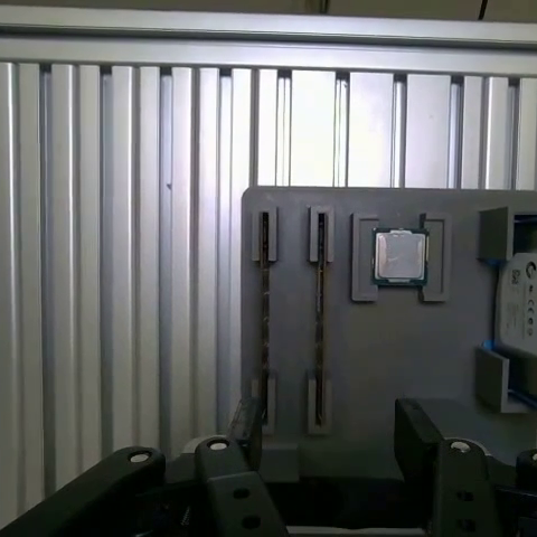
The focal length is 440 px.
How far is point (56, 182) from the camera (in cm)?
29.5
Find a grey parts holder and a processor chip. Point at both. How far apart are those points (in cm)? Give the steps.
Grey parts holder: pixel (397, 341), depth: about 29.8 cm
Processor chip: pixel (399, 248), depth: about 28.4 cm
Offset across the image: about 6.2 cm
Depth offset = 29.8 - 28.4 = 1.4 cm
Distance = sqrt(offset across the image^2 + depth offset^2) = sqrt(6.2^2 + 1.4^2) = 6.4 cm
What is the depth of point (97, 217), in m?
0.296
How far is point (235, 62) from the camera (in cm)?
29.3
